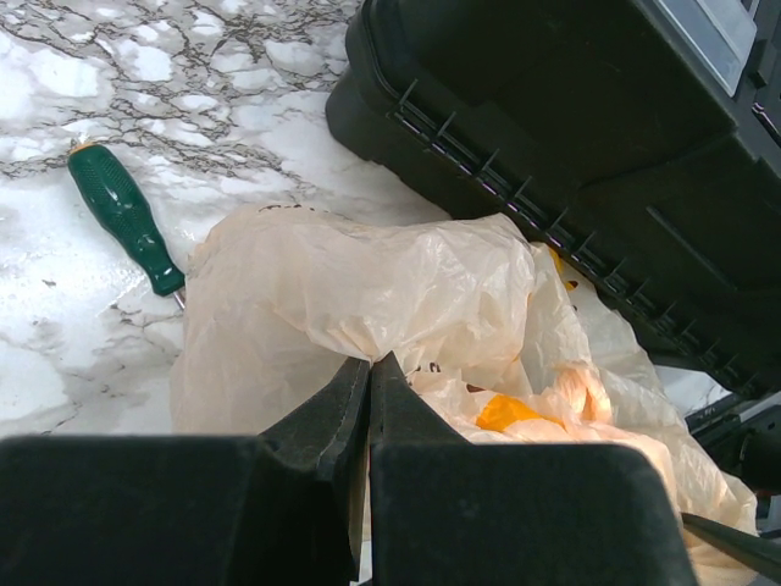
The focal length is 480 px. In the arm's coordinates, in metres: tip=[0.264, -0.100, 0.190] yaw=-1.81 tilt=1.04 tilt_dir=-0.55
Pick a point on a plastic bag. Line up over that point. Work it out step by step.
Plastic bag: at (367, 275)
Where the gripper would land: (257, 350)
Gap right in the image ≈ -0.001 m
Gap up in the image ≈ 0.026 m
Image right, in the arm's axes = (cos(yaw), sin(yaw)) = (cos(-1.81), sin(-1.81)) = (-0.237, -0.972)
Image up, in the arm's axes = (-sin(yaw), cos(yaw)) = (0.972, -0.237)
Move = gap right × image right + gap up × image up = -0.001 × (-0.237, -0.972) + 0.026 × (0.972, -0.237) = (0.026, -0.005) m
Target = tip + move = (0.264, -0.100) + (0.026, -0.005) = (0.290, -0.105) m
Length of the move = √(0.026² + (-0.005)²) = 0.026 m
Lined up before the move (within 0.02 m)? 0.026 ≥ 0.02, so no
